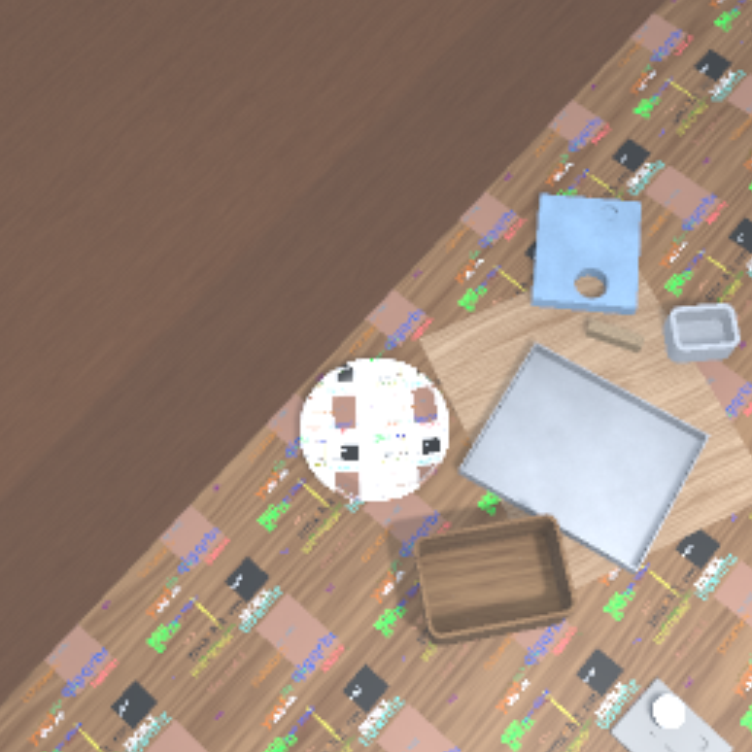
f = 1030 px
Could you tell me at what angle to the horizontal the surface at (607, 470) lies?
0 deg
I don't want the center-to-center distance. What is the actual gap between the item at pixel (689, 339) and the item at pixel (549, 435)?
2.7 inches
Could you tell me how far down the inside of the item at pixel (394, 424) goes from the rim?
0.6 inches
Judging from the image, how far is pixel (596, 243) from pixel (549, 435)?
9.3 inches
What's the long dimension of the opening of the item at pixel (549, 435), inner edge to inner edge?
8.3 inches
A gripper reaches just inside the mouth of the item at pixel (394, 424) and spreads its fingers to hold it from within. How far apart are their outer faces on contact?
6.3 inches
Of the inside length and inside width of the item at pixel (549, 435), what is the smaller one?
6.6 inches
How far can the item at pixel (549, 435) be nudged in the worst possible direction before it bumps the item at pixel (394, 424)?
0.8 inches
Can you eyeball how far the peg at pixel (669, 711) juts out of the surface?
0.8 inches
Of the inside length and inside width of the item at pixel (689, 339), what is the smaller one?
1.6 inches
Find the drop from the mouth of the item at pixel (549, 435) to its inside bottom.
0.9 inches
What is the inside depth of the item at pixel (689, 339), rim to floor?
1.3 inches
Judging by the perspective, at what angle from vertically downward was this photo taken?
20 deg
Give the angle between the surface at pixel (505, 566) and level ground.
0 deg
